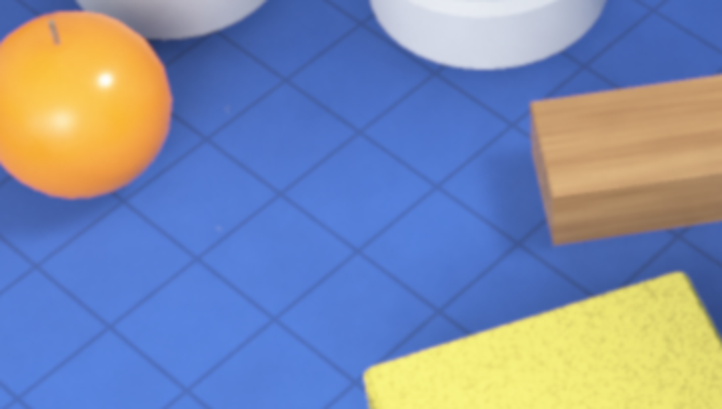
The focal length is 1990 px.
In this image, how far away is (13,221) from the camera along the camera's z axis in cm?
73.1

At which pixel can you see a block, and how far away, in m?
(646, 158), 0.687 m

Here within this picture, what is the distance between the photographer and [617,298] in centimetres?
63.7

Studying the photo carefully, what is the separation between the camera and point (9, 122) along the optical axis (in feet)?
2.285

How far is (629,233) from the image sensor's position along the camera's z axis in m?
0.700

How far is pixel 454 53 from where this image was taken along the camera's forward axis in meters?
0.751

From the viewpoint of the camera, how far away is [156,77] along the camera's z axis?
0.711 m
